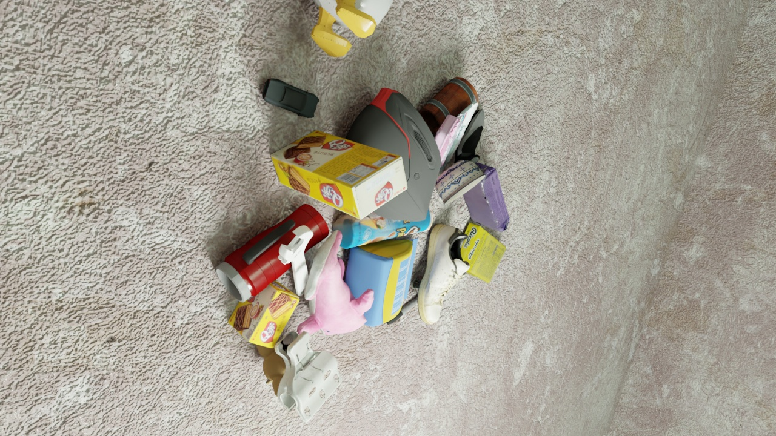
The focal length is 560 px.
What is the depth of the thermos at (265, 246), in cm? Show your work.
Edge pixels: (225, 287), (323, 217)
Real size parallel to the image plane: about 21.2 cm
Size in the image = sqrt((323 - 225)^2 + (287 - 217)^2) = 120 px
Depth = focal length * real size / size in the image = 560 * 21.2 / 120 = 98.9 cm
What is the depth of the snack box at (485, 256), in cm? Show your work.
Edge pixels: (489, 232), (468, 273)
Real size parallel to the image plane: about 12.3 cm
Size in the image = sqrt((489 - 468)^2 + (273 - 232)^2) = 46 px
Depth = focal length * real size / size in the image = 560 * 12.3 / 46 = 149.7 cm
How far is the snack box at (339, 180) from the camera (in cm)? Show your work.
Edge pixels: (273, 152), (399, 194)
Real size parallel to the image plane: about 22.3 cm
Size in the image = sqrt((399 - 273)^2 + (194 - 152)^2) = 133 px
Depth = focal length * real size / size in the image = 560 * 22.3 / 133 = 93.9 cm
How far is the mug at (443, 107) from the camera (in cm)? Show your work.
Edge pixels: (425, 121), (471, 84)
Real size parallel to the image plane: about 12.9 cm
Size in the image = sqrt((471 - 425)^2 + (121 - 84)^2) = 59 px
Depth = focal length * real size / size in the image = 560 * 12.9 / 59 = 122.4 cm
